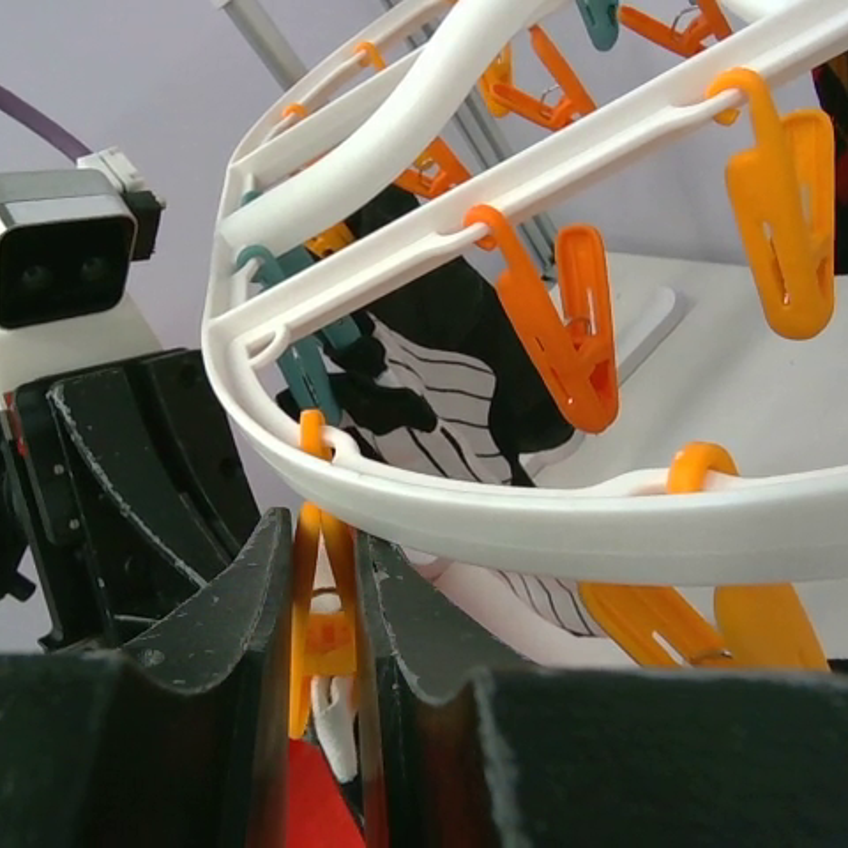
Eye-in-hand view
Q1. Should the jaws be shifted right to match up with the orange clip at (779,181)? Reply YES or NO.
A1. YES

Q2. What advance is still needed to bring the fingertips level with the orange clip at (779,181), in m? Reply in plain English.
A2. Estimated 0.067 m.

